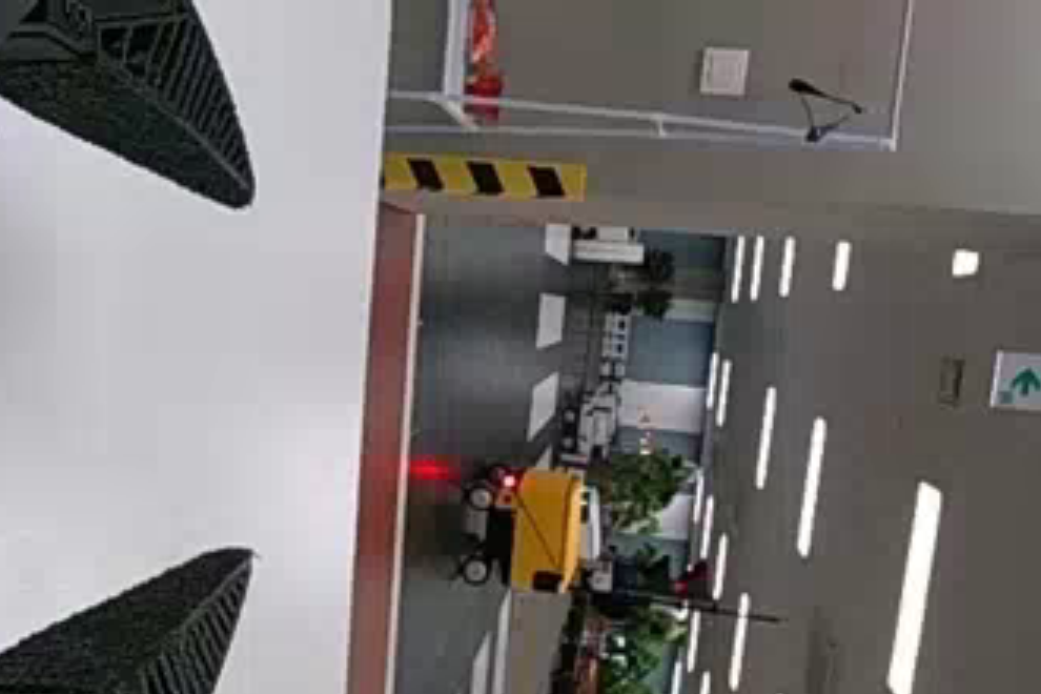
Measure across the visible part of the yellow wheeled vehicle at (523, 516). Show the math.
True span ~ 74.2 cm
Edges: (520, 587), (525, 470)
Span in pixels = sqrt((525 - 520)**2 + (587 - 470)**2) = 117 px
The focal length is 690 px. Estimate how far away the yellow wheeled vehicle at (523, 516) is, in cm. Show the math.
Depth = focal length * true span / span in pixels = 690 * 74.2 / 117 = 437.6 cm
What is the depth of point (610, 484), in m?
9.17
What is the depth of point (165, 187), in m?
0.29
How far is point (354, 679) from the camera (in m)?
3.01
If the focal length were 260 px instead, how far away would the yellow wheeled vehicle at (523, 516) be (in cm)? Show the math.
Depth = focal length * true span / span in pixels = 260 * 74.2 / 117 = 164.9 cm
